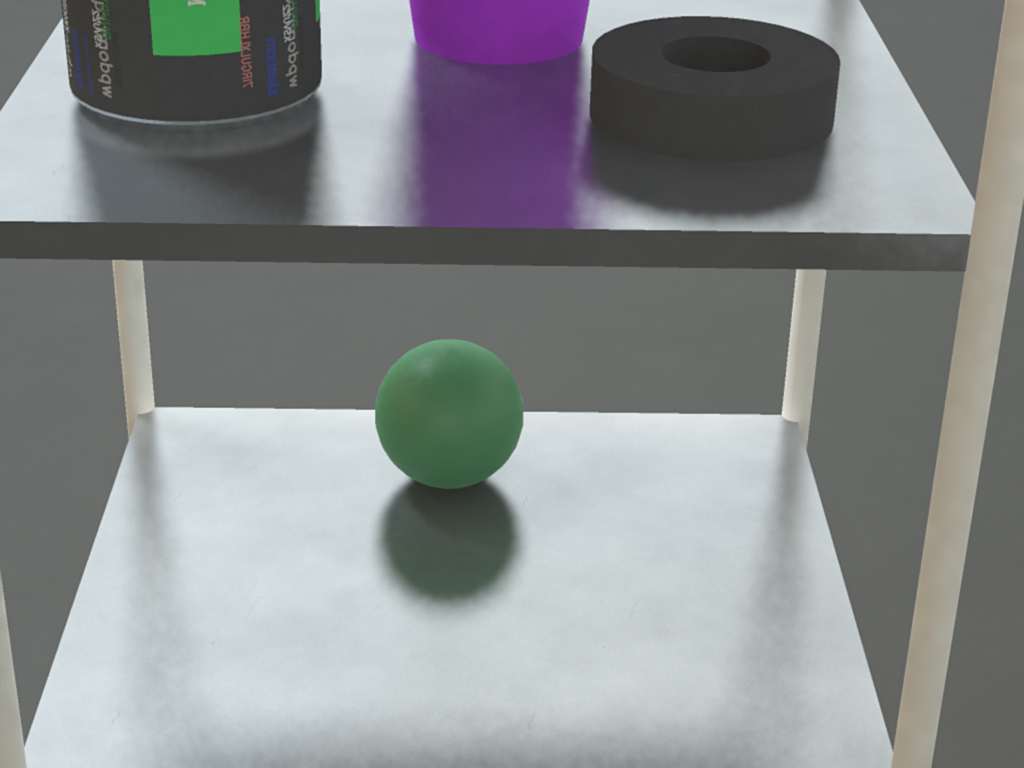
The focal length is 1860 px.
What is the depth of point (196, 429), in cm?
75.2
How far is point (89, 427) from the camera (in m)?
1.14
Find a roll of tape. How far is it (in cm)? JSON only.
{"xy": [713, 103], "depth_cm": 50.9}
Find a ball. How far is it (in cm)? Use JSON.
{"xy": [449, 414], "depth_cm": 68.1}
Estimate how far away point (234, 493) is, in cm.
71.0
